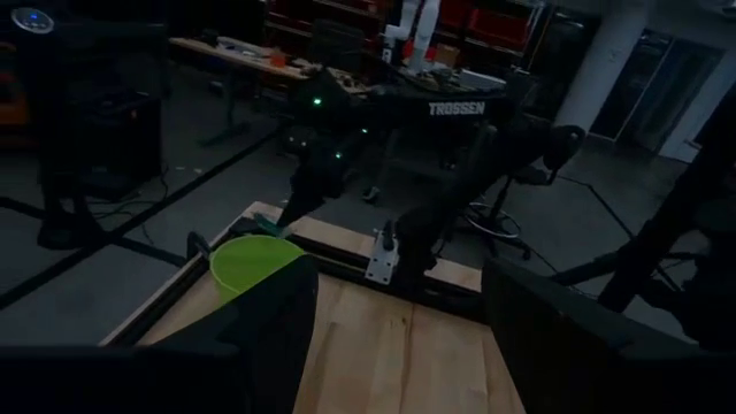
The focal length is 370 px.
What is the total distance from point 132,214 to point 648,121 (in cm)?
626.8

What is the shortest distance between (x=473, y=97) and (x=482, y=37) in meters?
4.277

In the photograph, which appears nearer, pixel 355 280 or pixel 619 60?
pixel 355 280

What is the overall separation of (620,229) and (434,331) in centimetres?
358.1

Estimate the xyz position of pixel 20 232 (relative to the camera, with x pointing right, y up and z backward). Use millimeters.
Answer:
(-1708, -111, -1797)

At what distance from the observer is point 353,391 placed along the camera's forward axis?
1.796 ft

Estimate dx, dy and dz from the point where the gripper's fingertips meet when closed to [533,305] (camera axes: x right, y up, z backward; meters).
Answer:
(0.025, -0.001, 0.030)

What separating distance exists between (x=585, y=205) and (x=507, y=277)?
4334 mm

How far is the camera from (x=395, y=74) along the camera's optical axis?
106.89 inches

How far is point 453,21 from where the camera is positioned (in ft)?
13.411

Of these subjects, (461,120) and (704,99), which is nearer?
(461,120)

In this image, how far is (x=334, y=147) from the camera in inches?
21.74

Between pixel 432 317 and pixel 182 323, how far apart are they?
44.4 centimetres

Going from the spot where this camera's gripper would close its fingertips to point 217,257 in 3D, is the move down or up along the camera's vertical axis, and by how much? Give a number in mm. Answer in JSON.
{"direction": "down", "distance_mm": 51}

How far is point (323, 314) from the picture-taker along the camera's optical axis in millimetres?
665

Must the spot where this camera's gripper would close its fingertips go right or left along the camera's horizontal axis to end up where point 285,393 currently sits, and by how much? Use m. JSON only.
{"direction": "left", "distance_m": 0.028}

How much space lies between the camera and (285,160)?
3.301m

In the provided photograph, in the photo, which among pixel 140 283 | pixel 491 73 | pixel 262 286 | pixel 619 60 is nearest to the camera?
pixel 262 286

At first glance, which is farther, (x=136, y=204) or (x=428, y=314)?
(x=136, y=204)

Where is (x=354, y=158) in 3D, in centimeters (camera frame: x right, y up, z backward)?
(-2.4, 7.9, -57.0)

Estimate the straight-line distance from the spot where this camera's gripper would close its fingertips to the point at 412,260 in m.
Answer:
0.656

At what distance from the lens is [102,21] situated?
9.818 feet

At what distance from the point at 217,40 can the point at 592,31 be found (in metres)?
4.289

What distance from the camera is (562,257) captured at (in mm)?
2723

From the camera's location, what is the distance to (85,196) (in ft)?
6.824

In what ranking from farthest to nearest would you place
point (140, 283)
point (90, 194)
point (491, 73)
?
1. point (491, 73)
2. point (90, 194)
3. point (140, 283)

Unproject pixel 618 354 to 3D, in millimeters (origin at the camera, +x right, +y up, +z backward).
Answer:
(39, -22, -57)
